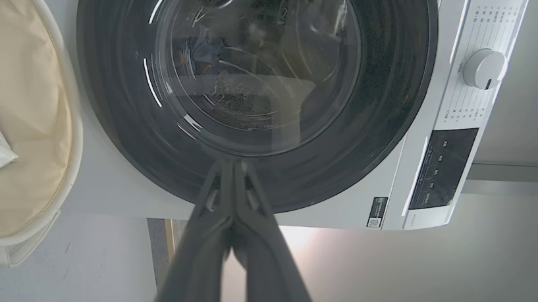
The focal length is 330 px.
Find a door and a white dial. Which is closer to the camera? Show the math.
Door: at (118, 70), depth ≈ 46.4 cm
White dial: at (483, 68), depth ≈ 41.8 cm
Comparison: 41.8 < 46.4
Closer: white dial
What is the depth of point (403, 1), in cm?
39.1
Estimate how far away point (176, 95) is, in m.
0.52
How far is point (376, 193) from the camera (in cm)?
53.2
